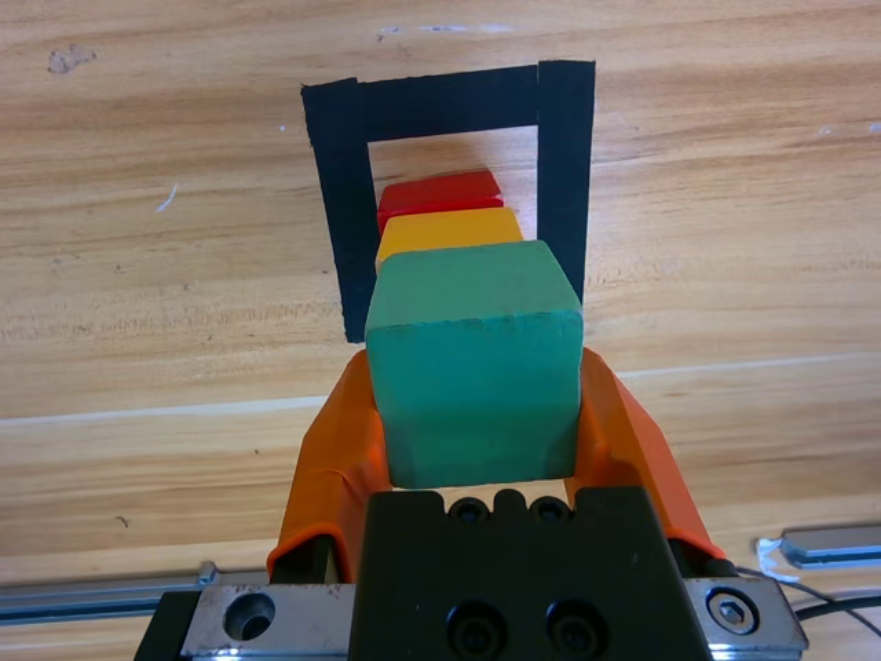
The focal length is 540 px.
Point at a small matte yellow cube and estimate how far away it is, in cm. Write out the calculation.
Location: (442, 230)
Opposite edges: (380, 245), (516, 216)
Size in pixels = √((516 - 380)² + (245 - 216)²) = 139 px
Physical size ≈ 4.1 cm
Depth = focal length · physical size / size in pixels = 540 · 4.1 / 139 = 15.9 cm
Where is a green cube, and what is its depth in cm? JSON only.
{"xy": [475, 329], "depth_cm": 9.8}
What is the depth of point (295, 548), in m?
0.085
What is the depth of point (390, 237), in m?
0.154
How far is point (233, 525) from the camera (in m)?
0.290
